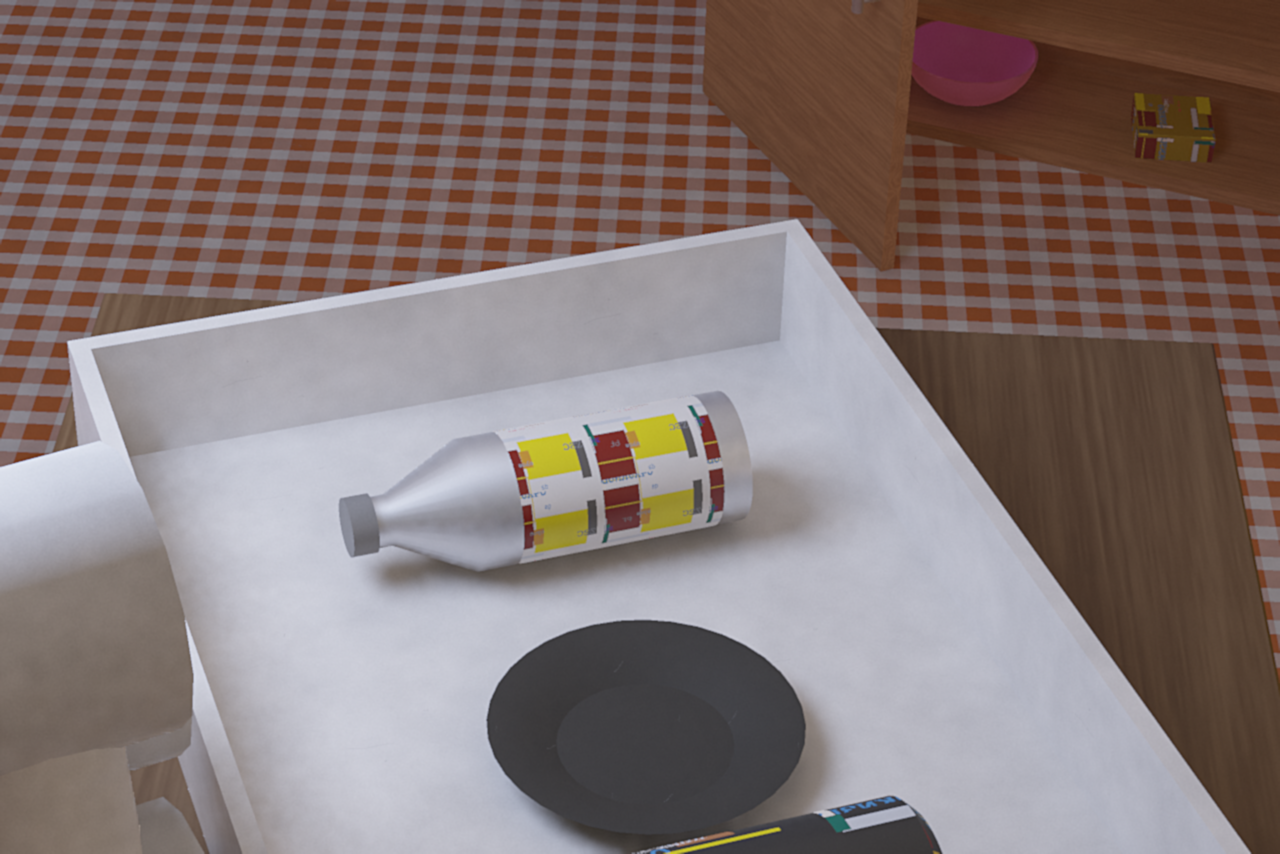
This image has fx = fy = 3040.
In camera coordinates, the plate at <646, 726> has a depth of 1.42 m.
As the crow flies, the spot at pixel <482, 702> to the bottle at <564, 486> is 0.12 m.
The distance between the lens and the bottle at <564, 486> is 1.49 m.
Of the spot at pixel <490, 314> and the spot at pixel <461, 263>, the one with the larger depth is the spot at pixel <461, 263>.
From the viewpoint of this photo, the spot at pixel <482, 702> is 1.44 m away.
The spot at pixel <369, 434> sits 1.61 m from the camera.
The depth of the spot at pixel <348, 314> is 1.58 m.
